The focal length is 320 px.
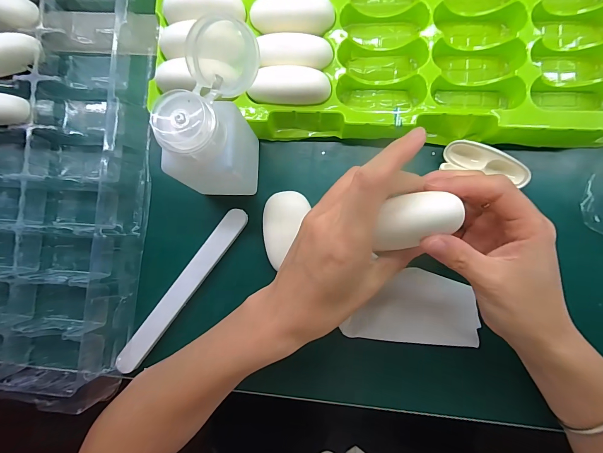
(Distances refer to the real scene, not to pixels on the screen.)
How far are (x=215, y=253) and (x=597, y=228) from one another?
0.319 m

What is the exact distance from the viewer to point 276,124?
27.3 centimetres

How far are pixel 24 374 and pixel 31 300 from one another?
0.202 ft

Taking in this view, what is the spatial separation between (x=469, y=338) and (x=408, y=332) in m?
0.047

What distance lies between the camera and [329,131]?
0.902ft

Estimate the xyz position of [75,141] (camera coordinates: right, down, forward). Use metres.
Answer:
(-0.226, -0.085, 0.319)

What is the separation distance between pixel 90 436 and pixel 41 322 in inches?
4.29

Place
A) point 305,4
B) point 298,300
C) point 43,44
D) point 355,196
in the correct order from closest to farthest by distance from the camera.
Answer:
1. point 355,196
2. point 298,300
3. point 305,4
4. point 43,44

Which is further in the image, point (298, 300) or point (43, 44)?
point (43, 44)

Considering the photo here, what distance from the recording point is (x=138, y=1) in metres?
0.304

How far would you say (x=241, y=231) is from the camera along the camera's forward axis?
283 millimetres

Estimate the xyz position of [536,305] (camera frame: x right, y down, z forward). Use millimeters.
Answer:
(136, 46, 184)

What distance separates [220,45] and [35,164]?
0.711ft

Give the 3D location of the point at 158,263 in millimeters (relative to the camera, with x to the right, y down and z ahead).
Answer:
(-129, 34, 285)

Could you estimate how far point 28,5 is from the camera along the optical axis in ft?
0.905

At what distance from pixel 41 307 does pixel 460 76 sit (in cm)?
43.1

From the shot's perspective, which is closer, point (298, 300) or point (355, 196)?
point (355, 196)

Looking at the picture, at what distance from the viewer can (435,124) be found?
0.842ft

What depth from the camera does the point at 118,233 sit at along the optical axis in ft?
0.866

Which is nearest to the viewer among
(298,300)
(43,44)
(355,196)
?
(355,196)

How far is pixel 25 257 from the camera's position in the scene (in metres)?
0.286

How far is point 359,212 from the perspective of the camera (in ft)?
0.532

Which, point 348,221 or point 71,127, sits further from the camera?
point 71,127
